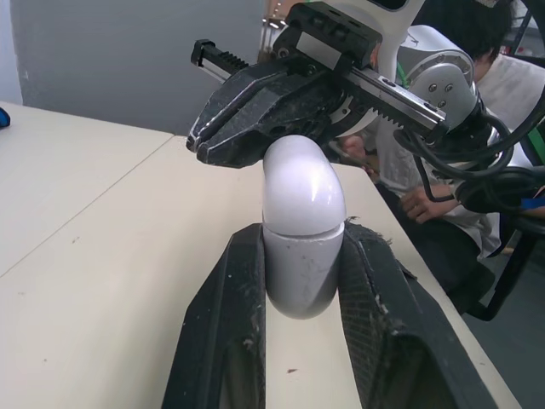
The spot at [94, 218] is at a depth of 33.9 centimetres.
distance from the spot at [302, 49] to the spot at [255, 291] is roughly 11.0 centimetres
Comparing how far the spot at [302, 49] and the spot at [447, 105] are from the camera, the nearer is the spot at [302, 49].
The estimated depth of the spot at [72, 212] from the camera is 34.1 centimetres.
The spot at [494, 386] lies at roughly 23.7 centimetres from the camera.
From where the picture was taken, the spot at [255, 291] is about 6.6 centimetres away.
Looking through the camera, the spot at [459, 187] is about 27.1 centimetres away.
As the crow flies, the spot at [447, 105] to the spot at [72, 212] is 35.2 centimetres.
